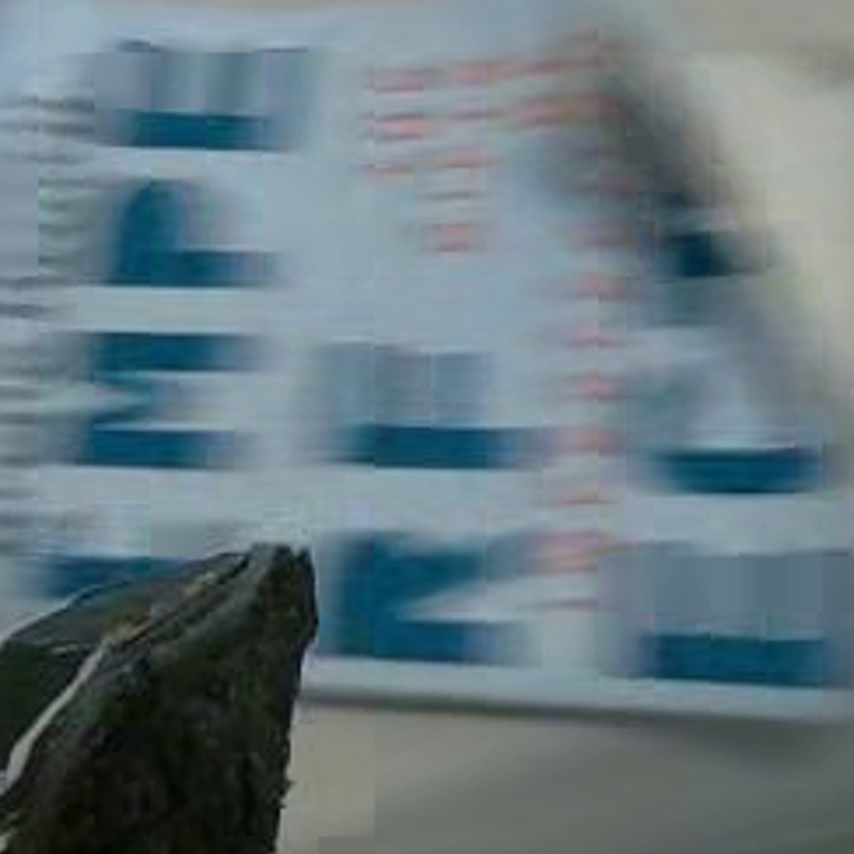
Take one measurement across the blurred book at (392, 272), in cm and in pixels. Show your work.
Physical span ≈ 13.9 cm
Endpoints: (369, 699), (408, 1)
Span in pixels = √((408 - 369)² + (699 - 1)²) = 699 px
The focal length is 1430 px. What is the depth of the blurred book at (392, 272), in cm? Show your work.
Depth = focal length · physical span / span in pixels = 1430 · 13.9 / 699 = 28.4 cm
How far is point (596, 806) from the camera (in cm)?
26.2
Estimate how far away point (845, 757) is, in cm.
26.3
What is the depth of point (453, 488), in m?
0.261
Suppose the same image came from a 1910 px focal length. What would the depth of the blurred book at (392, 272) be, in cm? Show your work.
Depth = focal length · physical span / span in pixels = 1910 · 13.9 / 699 = 38.0 cm
